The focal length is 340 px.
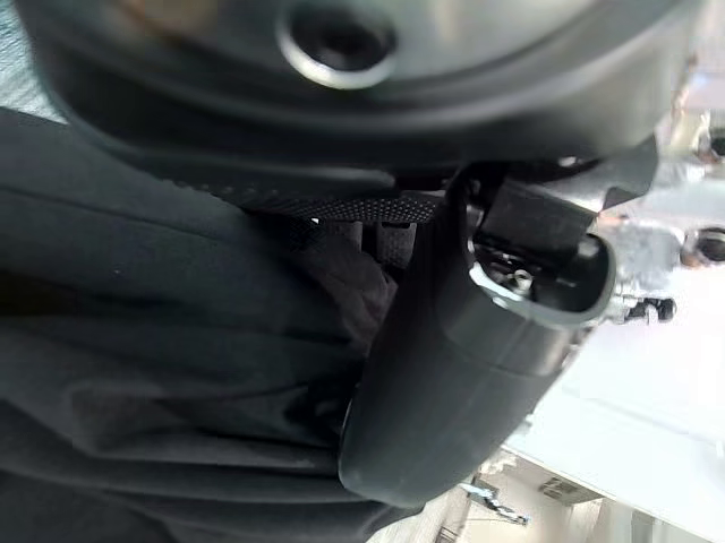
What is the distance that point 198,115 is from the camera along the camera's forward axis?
56 millimetres

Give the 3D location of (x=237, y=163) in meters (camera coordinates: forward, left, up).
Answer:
(0.062, 0.026, 0.022)

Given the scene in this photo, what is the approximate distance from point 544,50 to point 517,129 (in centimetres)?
1.1

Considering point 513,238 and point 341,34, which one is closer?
point 341,34

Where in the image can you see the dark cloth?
(160, 339)

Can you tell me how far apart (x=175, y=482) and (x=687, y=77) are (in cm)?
14.0

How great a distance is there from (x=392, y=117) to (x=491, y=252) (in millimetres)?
39

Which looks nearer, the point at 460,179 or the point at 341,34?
the point at 341,34

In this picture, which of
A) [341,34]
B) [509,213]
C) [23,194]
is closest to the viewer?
[341,34]

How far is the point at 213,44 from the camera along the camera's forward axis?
0.159 feet

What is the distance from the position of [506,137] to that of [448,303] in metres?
0.03

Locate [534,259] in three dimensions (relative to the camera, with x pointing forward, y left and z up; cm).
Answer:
(7.8, -3.5, 0.6)

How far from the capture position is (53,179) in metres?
0.12

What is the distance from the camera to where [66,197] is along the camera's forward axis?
121mm

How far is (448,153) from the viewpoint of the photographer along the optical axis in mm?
60

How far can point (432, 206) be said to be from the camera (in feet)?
0.28

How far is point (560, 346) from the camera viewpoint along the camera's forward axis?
0.07 metres

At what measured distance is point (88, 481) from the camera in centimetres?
9.0
